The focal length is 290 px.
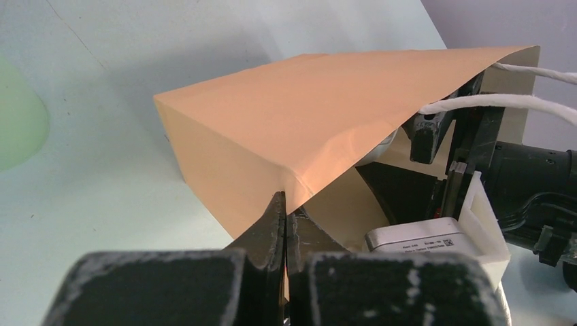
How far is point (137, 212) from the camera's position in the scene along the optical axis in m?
0.33

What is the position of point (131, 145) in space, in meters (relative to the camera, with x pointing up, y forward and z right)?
(0.023, 0.344, -0.187)

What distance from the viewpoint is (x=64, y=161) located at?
12.29 inches

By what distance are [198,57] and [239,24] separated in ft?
0.30

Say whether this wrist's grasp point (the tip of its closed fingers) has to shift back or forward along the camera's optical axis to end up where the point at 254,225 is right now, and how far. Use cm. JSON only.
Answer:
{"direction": "back", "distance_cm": 5.1}

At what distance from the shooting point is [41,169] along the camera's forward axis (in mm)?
302

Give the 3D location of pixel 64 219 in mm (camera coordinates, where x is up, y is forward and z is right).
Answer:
(-58, 301, -235)

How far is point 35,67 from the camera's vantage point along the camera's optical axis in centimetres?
32.0

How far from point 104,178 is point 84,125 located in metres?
0.07

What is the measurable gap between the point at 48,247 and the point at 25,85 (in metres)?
0.17

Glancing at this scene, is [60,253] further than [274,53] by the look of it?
No

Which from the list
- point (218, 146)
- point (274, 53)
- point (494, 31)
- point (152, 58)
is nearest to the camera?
point (218, 146)

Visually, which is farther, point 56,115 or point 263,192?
point 56,115

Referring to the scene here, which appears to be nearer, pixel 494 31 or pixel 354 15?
pixel 354 15

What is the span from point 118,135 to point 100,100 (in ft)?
0.15

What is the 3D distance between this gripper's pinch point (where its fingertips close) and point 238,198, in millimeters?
54

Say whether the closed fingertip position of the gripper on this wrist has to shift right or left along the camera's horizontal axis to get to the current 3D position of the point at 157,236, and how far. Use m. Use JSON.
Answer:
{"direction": "left", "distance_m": 0.150}

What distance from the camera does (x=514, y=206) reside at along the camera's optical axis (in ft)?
0.48

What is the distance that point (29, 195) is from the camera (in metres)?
0.29

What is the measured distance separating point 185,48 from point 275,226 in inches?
14.81

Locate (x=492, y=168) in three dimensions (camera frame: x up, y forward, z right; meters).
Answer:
(-0.002, 0.156, 0.109)

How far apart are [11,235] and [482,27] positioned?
34.35 inches

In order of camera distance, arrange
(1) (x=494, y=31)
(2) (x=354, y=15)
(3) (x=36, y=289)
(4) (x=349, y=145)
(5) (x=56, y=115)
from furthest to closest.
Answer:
(1) (x=494, y=31) → (2) (x=354, y=15) → (5) (x=56, y=115) → (3) (x=36, y=289) → (4) (x=349, y=145)

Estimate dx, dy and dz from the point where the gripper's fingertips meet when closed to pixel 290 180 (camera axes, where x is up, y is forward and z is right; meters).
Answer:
(0.011, -0.023, 0.002)

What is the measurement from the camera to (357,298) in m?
0.03

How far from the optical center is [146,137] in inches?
13.86

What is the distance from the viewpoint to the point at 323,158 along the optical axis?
129 mm
